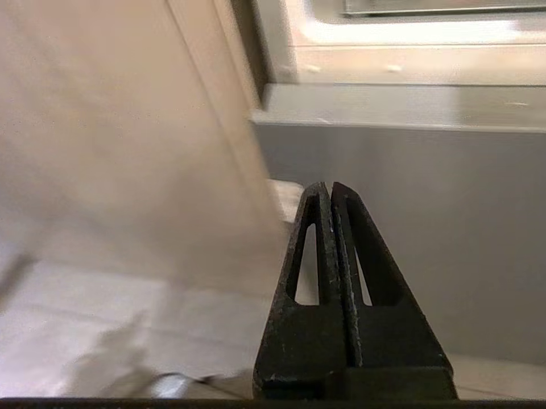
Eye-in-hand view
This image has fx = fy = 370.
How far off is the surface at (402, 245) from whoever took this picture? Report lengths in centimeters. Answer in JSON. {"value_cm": 51.6}
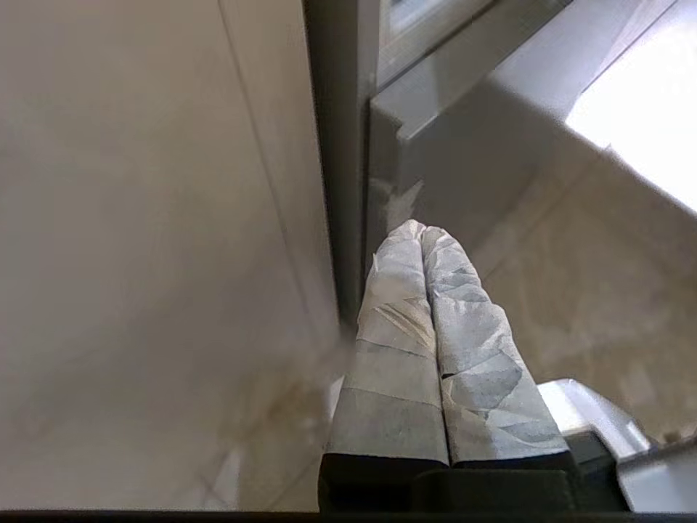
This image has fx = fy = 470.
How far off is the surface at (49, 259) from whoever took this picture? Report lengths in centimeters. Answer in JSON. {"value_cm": 34.9}
